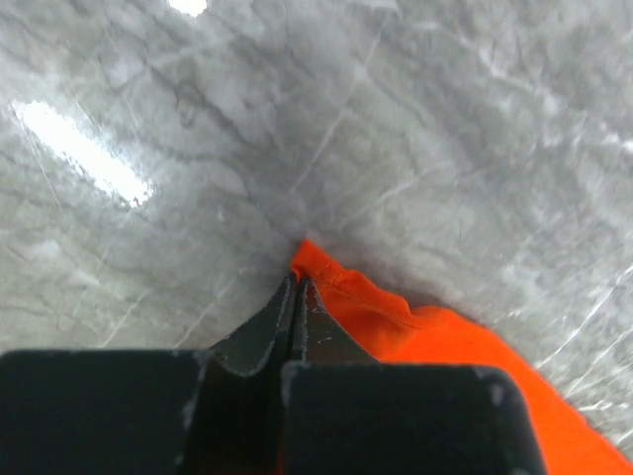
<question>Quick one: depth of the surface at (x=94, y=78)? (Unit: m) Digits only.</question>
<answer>0.110</answer>
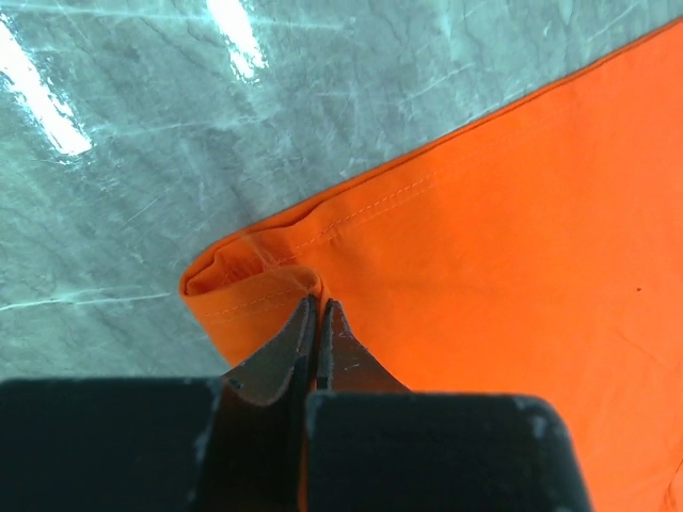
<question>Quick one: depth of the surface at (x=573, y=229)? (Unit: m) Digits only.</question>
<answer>0.242</answer>
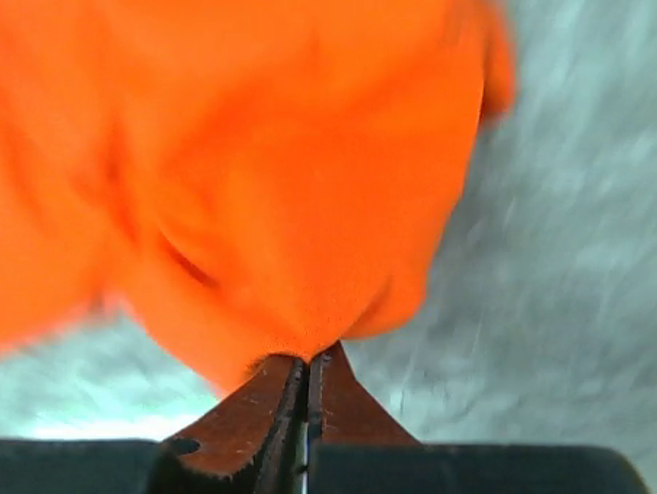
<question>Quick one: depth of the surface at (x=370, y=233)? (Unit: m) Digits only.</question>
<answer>0.192</answer>
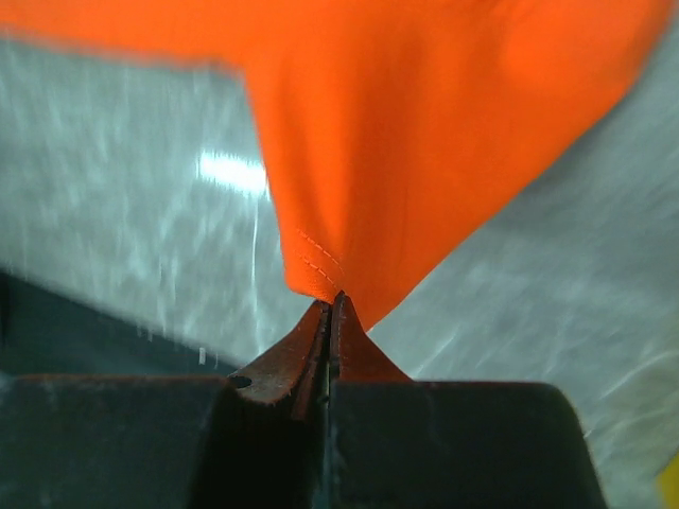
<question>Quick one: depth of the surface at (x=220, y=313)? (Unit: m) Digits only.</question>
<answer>0.322</answer>
